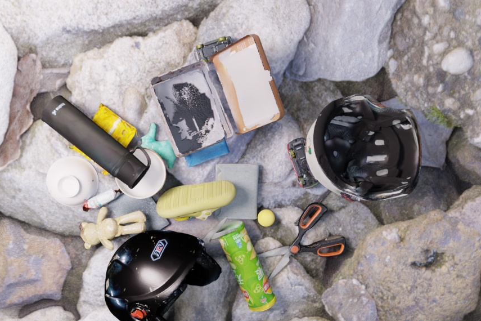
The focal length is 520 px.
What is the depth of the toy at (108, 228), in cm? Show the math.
Edge pixels: (79, 227), (145, 229)
Physical size across the line of sight: about 15.1 cm
Apparent size = sqrt((145 - 79)^2 + (229 - 227)^2) = 66 px
Depth = focal length * physical size / apparent size = 520 * 15.1 / 66 = 119.0 cm
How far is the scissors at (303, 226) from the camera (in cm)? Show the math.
Edge pixels: (268, 277), (345, 241)
Physical size across the line of sight: about 20.7 cm
Apparent size = sqrt((345 - 268)^2 + (277 - 241)^2) = 85 px
Depth = focal length * physical size / apparent size = 520 * 20.7 / 85 = 126.6 cm
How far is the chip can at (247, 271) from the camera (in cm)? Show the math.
Edge pixels: (227, 223), (265, 310)
Physical size across the line of sight: about 22.6 cm
Apparent size = sqrt((265 - 227)^2 + (310 - 223)^2) = 95 px
Depth = focal length * physical size / apparent size = 520 * 22.6 / 95 = 123.7 cm
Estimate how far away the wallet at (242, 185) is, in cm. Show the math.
Edge pixels: (236, 163), (236, 219)
Physical size across the line of sight: about 13.0 cm
Apparent size = 219 - 163 = 56 px
Depth = focal length * physical size / apparent size = 520 * 13.0 / 56 = 120.7 cm
